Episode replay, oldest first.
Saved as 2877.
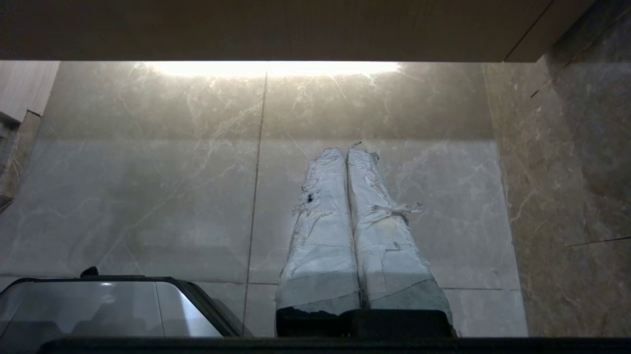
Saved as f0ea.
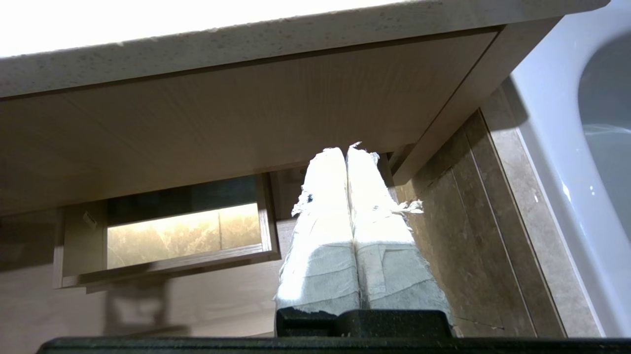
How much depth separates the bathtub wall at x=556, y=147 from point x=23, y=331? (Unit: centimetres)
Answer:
Roughly 22.1 centimetres
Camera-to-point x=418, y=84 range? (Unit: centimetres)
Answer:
Roughly 36.3 centimetres
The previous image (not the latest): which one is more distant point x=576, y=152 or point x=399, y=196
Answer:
Point x=399, y=196
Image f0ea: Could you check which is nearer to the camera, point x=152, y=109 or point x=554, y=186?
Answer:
Point x=152, y=109
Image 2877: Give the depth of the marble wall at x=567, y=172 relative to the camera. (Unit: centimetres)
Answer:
Roughly 51.4 centimetres
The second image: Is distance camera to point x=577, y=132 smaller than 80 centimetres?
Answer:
Yes
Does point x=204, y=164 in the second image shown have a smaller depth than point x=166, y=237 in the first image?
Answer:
Yes
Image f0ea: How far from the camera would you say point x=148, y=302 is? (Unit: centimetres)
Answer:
Roughly 69.1 centimetres
